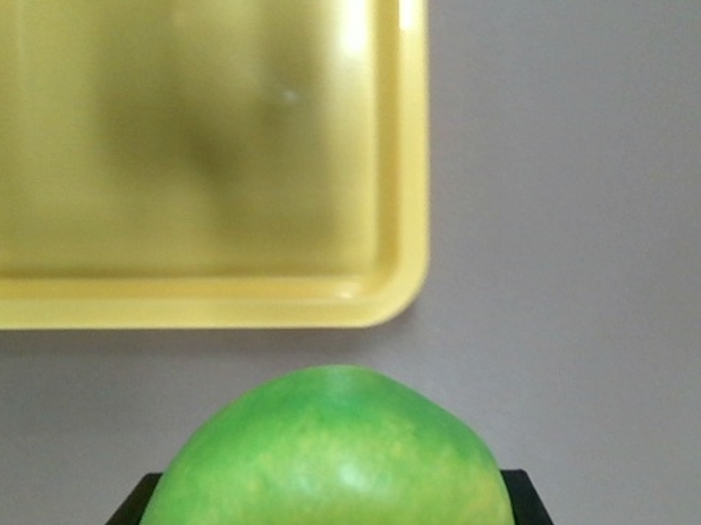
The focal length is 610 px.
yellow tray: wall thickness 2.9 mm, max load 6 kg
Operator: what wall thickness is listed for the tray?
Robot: 2.9 mm
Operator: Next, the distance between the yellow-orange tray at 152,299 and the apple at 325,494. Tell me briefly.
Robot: 21.7 centimeters
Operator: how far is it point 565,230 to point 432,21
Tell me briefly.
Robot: Straight line: 13.8 centimeters.
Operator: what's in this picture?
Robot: A wrist camera view of a grey surface with a shiny yellow tray at the upper left and a smooth green, fruit-like object between dark gripper fingers at the bottom.
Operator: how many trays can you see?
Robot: There is one tray in view.
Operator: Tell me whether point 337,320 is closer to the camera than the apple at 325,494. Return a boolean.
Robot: false
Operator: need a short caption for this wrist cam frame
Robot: A rounded green object held at the gripper, next to an empty yellow tray.
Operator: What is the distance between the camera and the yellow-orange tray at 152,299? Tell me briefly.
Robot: The depth is 30.3 centimeters.
